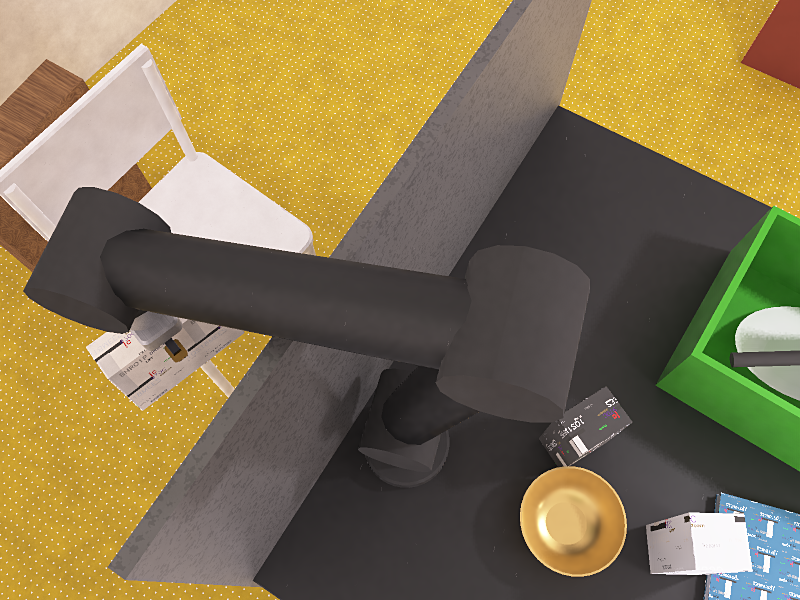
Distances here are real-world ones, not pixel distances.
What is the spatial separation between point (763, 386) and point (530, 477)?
1.399 ft

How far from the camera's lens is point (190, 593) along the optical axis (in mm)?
1927

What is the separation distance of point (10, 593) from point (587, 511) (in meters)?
1.591

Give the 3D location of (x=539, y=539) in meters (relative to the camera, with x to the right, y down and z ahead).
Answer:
(0.216, 0.371, 1.138)

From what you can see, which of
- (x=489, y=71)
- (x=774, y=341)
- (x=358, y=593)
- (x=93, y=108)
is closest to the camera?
(x=489, y=71)

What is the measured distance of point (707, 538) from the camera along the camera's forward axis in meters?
0.964

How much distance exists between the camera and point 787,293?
1295mm

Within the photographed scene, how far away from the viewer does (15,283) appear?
2265 millimetres

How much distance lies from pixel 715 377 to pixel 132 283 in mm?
835

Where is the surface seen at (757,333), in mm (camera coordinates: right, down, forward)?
(604, 57, 1243)

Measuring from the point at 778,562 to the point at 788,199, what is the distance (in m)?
1.569

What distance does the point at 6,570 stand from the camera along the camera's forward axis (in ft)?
6.410

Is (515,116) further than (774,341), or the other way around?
(774,341)

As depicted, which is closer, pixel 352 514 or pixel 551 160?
pixel 352 514

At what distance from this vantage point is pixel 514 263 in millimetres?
588

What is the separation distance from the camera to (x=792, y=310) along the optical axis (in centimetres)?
126.9

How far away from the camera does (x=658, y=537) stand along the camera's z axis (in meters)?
1.095
